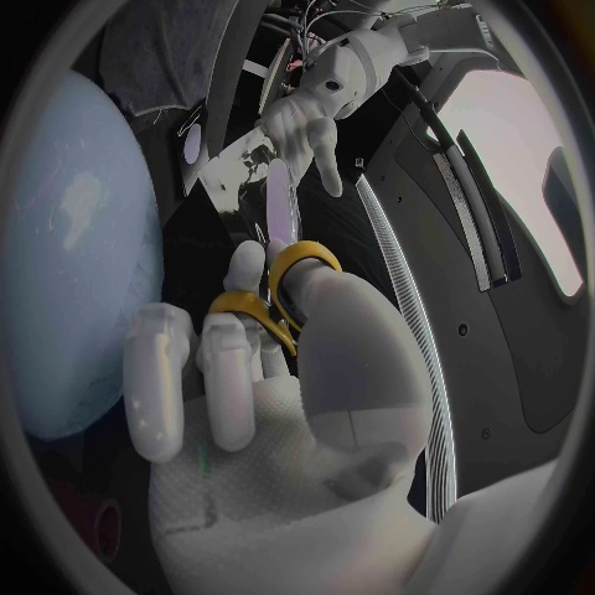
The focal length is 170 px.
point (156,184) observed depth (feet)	0.8
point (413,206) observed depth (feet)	4.8
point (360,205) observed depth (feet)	7.2
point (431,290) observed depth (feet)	3.8
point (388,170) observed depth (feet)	6.2
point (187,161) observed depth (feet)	1.0
